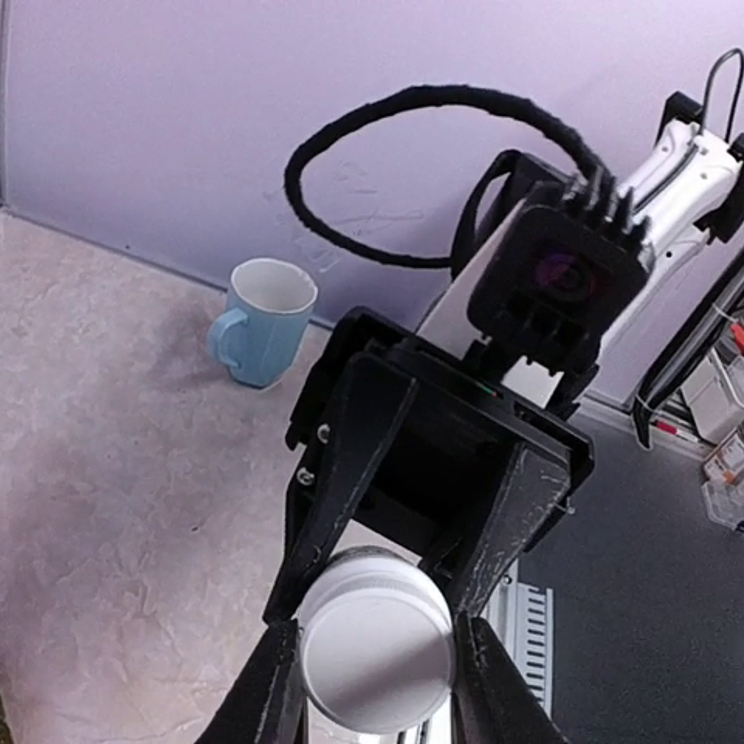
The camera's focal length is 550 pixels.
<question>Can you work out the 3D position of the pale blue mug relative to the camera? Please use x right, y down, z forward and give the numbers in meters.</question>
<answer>(-0.104, -0.033, 0.492)</answer>
